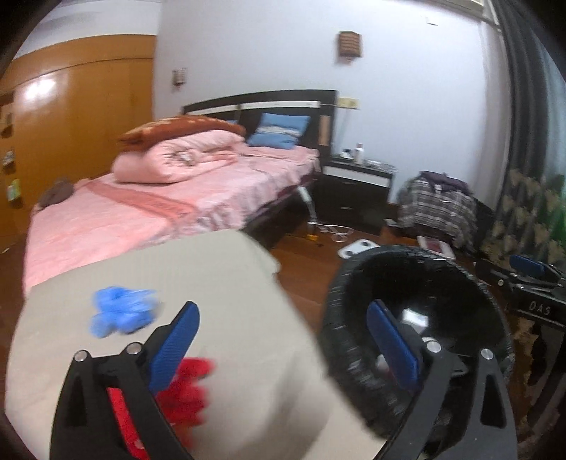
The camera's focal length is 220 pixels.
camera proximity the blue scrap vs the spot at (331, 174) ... the blue scrap
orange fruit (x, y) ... not in this picture
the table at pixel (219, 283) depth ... 32.7 cm
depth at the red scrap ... 15.5 cm
